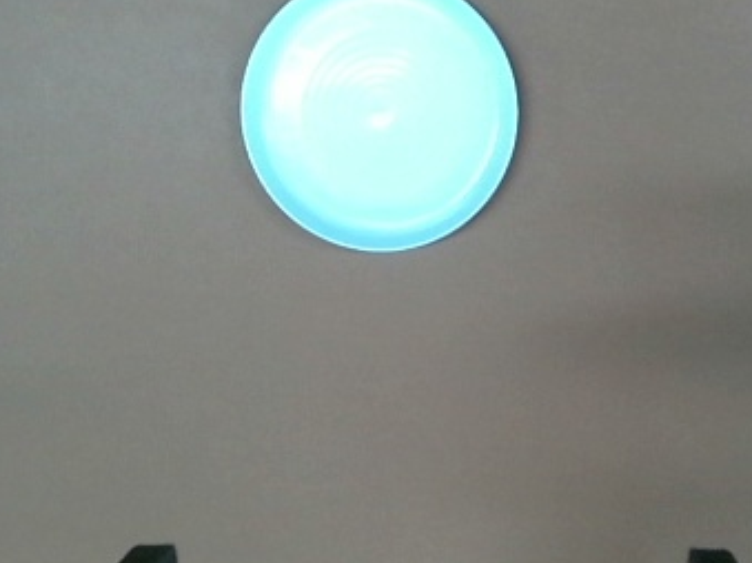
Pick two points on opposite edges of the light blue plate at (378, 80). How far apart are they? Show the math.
Physical span ≈ 18.6 cm
Opposite edges: (240, 110), (515, 110)
Apparent span = 515 - 240 = 275 px
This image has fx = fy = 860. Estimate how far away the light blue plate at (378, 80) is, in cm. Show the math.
Distance = focal length * physical span / apparent span = 860 * 18.6 / 275 = 58.2 cm
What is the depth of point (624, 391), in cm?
62.3
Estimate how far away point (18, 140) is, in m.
0.599
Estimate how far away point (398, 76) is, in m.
0.583
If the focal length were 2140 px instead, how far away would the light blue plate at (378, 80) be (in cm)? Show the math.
Distance = focal length * physical span / apparent span = 2140 * 18.6 / 275 = 144.7 cm
